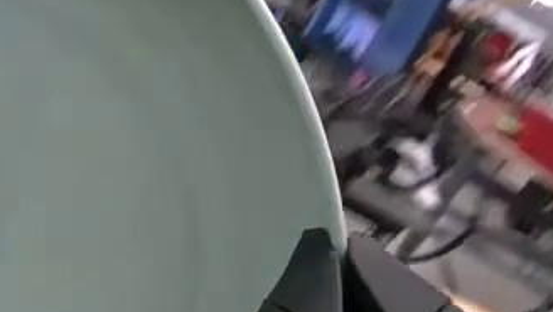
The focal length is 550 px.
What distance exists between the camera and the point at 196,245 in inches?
5.26

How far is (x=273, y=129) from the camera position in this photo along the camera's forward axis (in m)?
0.115

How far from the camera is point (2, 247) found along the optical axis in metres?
0.142

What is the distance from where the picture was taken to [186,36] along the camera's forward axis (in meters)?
0.119

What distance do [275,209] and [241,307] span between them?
0.027 meters

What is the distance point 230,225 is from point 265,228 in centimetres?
1.0

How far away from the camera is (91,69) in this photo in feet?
0.430

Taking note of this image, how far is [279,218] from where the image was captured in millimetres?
119

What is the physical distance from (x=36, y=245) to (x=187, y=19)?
0.072 meters

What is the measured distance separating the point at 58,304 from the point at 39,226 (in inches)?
0.81

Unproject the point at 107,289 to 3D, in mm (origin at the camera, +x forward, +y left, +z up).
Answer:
(139, 43, -34)

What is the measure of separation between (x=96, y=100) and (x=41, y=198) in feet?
0.097

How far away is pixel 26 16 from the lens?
0.427 ft

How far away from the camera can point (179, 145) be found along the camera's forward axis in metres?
0.131

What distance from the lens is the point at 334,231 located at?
0.341 feet

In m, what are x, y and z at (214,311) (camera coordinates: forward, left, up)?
(0.131, 0.015, -0.037)

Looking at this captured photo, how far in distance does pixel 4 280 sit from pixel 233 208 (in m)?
0.066

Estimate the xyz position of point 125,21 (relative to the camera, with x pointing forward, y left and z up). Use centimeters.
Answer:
(12.4, 3.4, 3.0)
